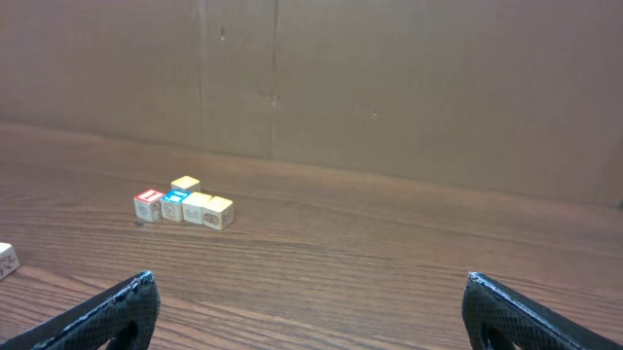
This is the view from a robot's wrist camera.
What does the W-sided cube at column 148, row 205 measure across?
The W-sided cube at column 148, row 205: about 3.4 cm.

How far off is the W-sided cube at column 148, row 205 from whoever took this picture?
Looks like 41.6 cm.

